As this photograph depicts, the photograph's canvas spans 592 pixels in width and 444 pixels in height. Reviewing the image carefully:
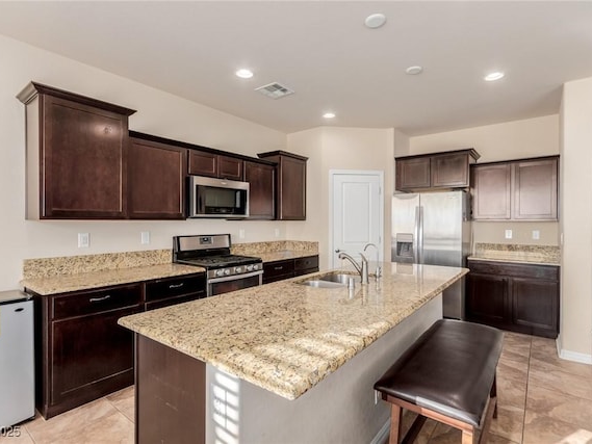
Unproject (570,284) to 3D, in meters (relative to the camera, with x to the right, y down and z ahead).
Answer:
(2.73, 0.62, 3.25)

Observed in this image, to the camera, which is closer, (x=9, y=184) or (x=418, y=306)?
(x=418, y=306)

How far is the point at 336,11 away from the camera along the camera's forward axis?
2.16 metres

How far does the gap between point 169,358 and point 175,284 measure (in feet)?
5.35

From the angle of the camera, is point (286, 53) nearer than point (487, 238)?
Yes

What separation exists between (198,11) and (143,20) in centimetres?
42

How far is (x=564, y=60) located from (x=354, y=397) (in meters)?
3.25

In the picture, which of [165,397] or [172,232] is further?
[172,232]

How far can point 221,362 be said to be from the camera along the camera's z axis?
1.03 meters

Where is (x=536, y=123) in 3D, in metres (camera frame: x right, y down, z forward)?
(3.22, -1.32, 4.38)

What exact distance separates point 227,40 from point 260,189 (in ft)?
6.70

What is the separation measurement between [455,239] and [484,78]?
193 centimetres

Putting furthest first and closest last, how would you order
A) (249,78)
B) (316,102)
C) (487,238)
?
(487,238)
(316,102)
(249,78)

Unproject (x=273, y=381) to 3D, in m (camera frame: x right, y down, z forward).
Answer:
(-0.06, 0.45, 0.92)

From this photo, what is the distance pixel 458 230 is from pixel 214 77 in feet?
11.1

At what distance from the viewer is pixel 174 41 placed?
8.25ft

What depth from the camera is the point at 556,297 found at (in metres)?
3.76

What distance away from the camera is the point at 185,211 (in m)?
3.37

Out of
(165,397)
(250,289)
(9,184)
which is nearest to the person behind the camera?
(165,397)

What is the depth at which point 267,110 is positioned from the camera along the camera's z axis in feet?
13.5

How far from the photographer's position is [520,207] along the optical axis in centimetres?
417

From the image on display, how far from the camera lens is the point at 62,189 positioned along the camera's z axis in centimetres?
242

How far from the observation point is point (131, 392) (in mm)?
2583
